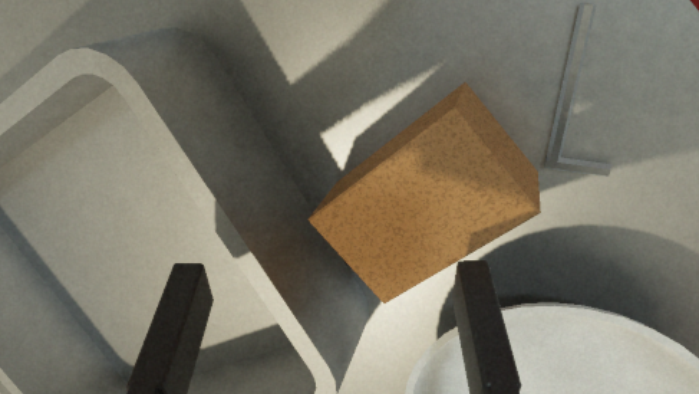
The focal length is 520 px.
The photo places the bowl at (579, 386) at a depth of 0.206 m.
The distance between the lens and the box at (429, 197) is 0.158 m.
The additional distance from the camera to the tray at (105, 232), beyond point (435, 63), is 0.076 m.
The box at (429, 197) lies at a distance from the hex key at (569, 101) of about 0.054 m.
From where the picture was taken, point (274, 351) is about 0.248 m away.
